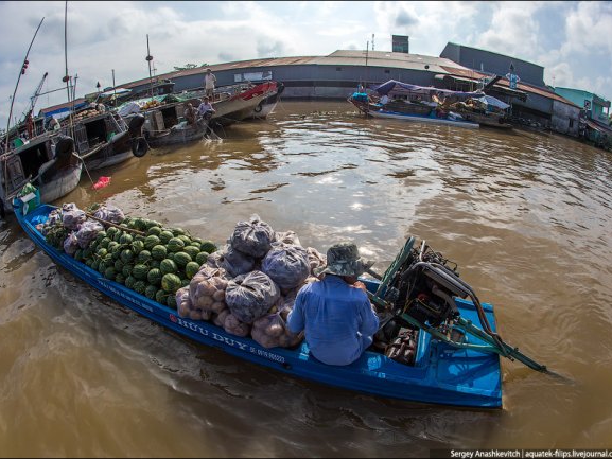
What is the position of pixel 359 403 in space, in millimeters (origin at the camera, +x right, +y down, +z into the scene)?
(591, 1940, 4549)

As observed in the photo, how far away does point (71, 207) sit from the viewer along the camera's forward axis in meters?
7.56

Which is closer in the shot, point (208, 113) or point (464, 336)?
point (464, 336)

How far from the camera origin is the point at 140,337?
5.63 m

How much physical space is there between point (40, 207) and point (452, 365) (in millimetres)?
9389

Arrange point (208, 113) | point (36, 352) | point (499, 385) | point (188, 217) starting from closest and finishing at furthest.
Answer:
point (499, 385)
point (36, 352)
point (188, 217)
point (208, 113)

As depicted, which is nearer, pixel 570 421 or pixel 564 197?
pixel 570 421

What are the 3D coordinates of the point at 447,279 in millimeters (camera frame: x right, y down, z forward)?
(1452, 513, 4194)

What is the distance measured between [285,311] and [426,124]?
22.2 meters

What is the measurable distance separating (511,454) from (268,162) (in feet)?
40.1

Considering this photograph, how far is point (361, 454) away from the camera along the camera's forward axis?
401cm

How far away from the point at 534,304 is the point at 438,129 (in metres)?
18.0

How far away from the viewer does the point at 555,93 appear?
32.0m

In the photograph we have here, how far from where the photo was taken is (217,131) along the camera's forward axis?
20.5m

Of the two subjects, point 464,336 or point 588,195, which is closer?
point 464,336

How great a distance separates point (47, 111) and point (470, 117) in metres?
29.2

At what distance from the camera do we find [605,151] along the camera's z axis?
2125cm

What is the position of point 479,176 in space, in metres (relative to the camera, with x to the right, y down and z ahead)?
(5.74, -1.75, 13.44)

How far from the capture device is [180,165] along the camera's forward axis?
1498 cm

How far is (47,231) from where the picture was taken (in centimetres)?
770

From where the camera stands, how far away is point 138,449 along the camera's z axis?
159 inches

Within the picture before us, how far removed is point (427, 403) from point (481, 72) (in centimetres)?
3782

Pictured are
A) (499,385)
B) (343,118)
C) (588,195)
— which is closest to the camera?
(499,385)
